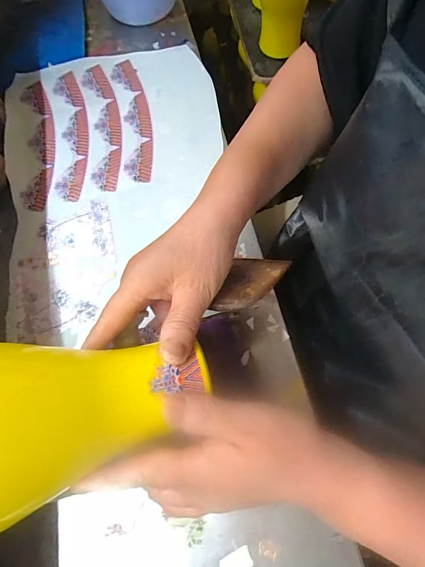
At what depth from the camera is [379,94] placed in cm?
19.8

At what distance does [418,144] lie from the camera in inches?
7.48

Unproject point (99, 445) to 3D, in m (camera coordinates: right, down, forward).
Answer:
(-0.067, 0.096, 0.224)

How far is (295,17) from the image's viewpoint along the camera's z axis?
1.638 feet

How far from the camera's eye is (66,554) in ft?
1.08

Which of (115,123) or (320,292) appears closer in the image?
(320,292)

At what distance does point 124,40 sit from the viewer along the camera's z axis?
0.52 meters

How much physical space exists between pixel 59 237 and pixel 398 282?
0.35m

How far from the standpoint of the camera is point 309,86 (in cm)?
30.4

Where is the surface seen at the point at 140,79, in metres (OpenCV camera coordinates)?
(-0.101, -0.289, 0.486)

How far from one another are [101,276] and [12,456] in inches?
8.40

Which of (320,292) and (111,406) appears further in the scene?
(320,292)

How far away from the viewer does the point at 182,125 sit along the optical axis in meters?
0.46

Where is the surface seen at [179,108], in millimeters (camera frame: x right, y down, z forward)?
(-44, -238, 465)

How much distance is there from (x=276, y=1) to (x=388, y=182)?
16.16 inches

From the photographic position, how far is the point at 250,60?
0.58 meters

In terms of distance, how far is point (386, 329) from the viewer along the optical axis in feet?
0.83

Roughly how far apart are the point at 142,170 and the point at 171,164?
3.6cm

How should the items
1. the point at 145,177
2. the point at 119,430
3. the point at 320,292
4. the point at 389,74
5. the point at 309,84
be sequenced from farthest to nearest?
1. the point at 145,177
2. the point at 320,292
3. the point at 309,84
4. the point at 119,430
5. the point at 389,74

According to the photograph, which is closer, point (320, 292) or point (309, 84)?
point (309, 84)

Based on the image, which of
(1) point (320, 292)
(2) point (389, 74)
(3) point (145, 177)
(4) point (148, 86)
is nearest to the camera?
(2) point (389, 74)

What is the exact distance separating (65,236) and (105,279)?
0.07m

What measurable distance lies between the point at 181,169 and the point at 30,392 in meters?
0.30
